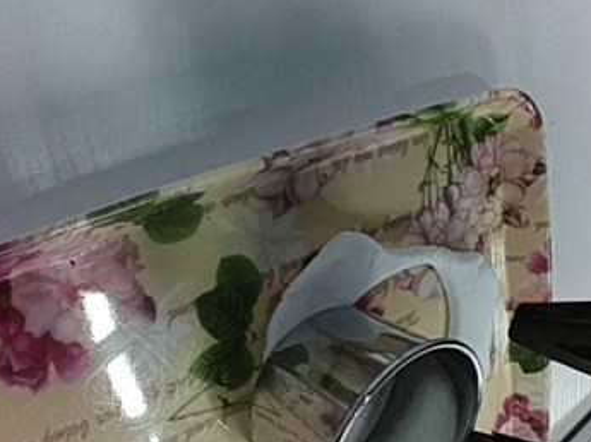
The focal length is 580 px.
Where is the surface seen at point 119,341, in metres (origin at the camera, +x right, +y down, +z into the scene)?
(-0.043, 0.029, 0.135)

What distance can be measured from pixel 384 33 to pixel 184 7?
2.55 inches

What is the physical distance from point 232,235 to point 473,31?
0.113m

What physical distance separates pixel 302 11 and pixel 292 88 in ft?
0.071

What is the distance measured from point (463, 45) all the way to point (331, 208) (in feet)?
0.253

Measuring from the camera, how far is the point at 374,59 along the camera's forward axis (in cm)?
16.8

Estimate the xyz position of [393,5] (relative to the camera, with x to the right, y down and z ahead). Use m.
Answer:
(0.029, -0.066, 0.169)

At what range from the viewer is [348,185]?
167 millimetres

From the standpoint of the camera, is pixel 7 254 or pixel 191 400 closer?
pixel 7 254

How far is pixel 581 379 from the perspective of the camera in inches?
11.29

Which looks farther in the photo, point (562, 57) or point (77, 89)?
point (562, 57)

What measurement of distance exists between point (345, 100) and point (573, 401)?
228 millimetres

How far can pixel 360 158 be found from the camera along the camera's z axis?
0.168 m

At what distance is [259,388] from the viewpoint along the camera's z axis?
0.509 ft

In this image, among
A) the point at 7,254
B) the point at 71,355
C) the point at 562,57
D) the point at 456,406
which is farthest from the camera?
the point at 562,57

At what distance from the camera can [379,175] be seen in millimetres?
174

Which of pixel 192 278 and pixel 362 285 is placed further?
pixel 362 285

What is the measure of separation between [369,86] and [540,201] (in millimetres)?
85

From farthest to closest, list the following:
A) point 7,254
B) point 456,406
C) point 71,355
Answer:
point 456,406 > point 71,355 > point 7,254

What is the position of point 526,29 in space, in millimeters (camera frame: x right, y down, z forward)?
(90, -75, 207)

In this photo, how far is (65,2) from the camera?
0.117m

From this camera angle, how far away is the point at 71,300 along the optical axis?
0.128m

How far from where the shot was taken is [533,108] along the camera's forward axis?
0.620 ft
